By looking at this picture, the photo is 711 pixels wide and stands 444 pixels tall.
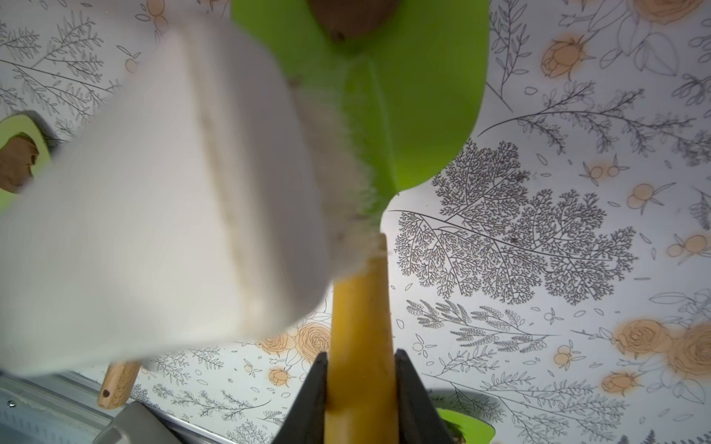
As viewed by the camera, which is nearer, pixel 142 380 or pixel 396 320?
pixel 396 320

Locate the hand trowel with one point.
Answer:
(415, 96)

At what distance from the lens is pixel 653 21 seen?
130 millimetres

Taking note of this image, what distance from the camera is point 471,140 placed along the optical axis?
0.514 ft

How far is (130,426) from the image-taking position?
251 millimetres

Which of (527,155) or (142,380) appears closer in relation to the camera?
(527,155)

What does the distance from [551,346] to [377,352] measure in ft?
0.63

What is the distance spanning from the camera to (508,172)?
0.16 meters

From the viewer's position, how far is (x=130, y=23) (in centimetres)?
16.8

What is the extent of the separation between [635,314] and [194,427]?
405 millimetres

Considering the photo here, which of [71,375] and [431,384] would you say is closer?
[431,384]

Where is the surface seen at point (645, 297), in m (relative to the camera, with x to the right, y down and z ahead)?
(0.192, 0.046, 0.166)

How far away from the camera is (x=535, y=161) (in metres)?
0.15

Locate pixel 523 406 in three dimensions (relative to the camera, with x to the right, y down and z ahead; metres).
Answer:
(0.133, 0.138, 0.201)

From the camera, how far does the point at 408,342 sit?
20.1cm

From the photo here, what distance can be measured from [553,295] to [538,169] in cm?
8.5

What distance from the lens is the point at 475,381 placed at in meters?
0.20

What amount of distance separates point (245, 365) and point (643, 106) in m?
0.34
